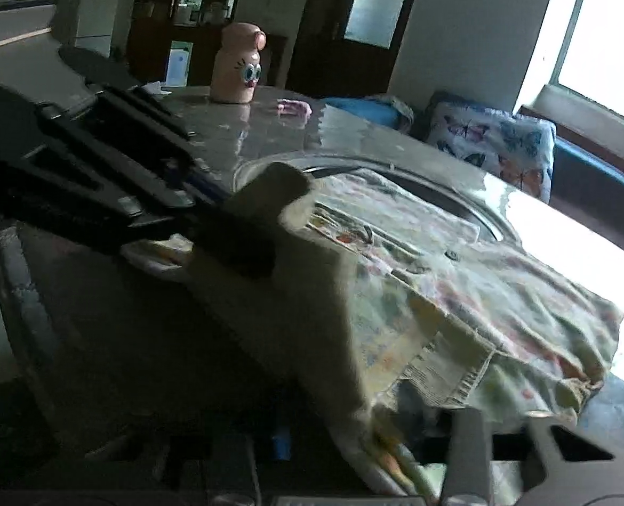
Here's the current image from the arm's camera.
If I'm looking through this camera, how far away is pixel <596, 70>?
1.98 metres
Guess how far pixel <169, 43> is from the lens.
3.84 metres
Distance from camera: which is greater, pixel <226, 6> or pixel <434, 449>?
Pixel <226, 6>
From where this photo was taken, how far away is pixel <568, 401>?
0.18 metres
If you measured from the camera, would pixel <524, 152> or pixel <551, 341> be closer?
Pixel <551, 341>
